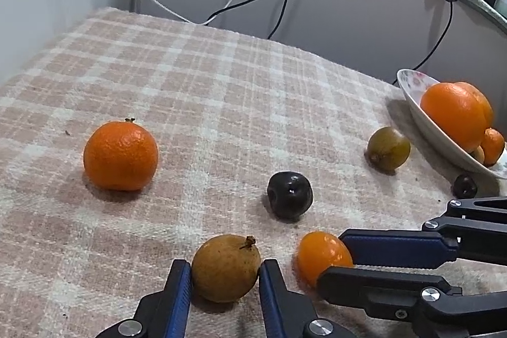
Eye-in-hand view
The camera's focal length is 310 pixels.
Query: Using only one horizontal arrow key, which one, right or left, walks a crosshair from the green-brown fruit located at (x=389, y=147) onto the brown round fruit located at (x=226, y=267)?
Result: Left
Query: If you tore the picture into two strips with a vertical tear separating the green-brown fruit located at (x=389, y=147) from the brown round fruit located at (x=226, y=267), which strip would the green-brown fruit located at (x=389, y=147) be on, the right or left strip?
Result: Right
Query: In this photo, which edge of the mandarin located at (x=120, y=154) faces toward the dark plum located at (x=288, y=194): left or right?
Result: Right
